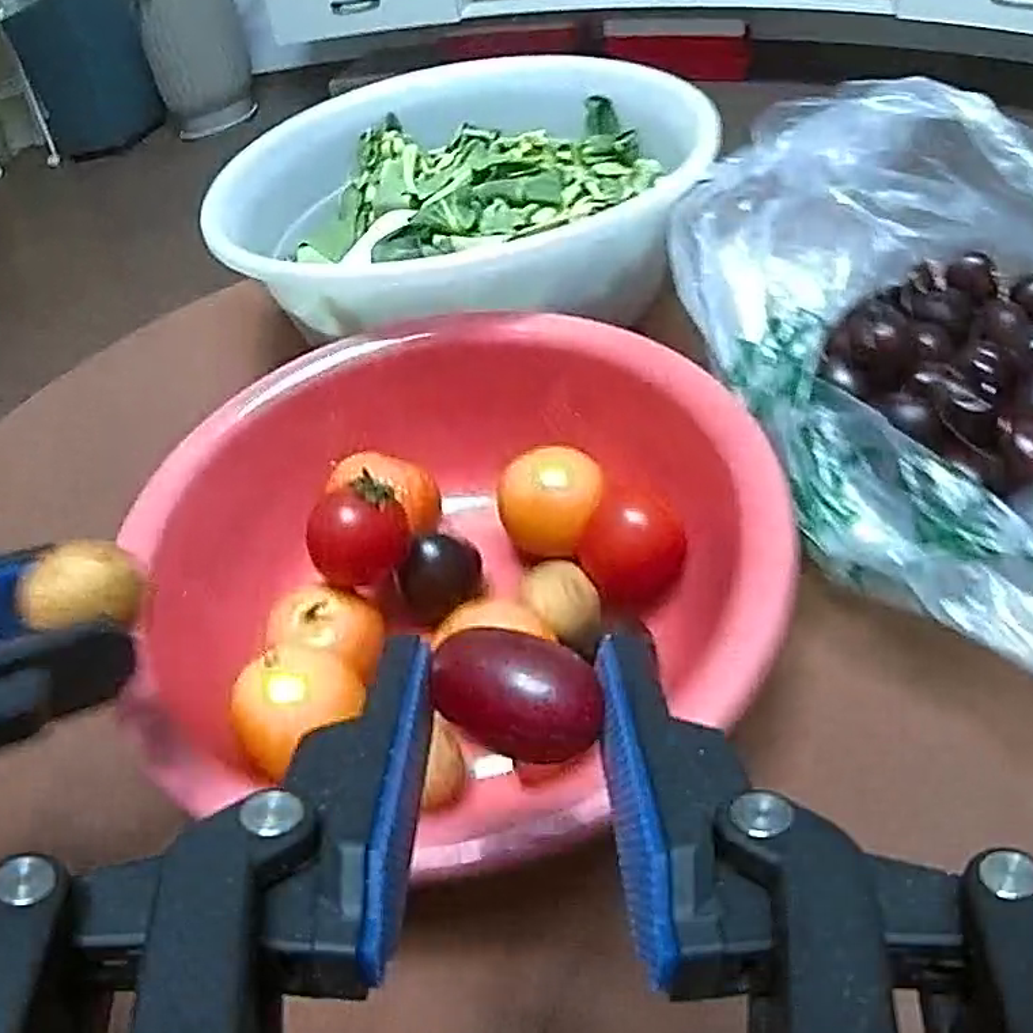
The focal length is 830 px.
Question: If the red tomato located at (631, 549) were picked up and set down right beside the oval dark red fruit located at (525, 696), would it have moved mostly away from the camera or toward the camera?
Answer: toward the camera

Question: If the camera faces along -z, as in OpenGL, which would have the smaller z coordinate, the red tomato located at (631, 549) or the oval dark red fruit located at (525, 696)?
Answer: the red tomato

